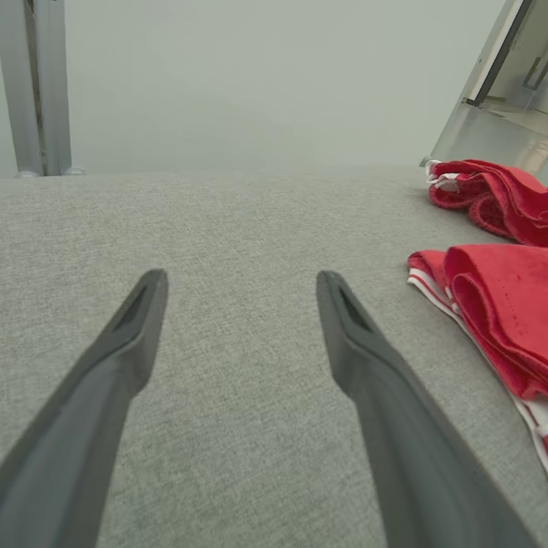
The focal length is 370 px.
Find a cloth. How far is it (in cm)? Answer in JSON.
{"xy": [520, 210], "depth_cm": 32.4}
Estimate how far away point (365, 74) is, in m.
0.759
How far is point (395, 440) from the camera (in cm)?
6.4
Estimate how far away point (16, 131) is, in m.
0.515
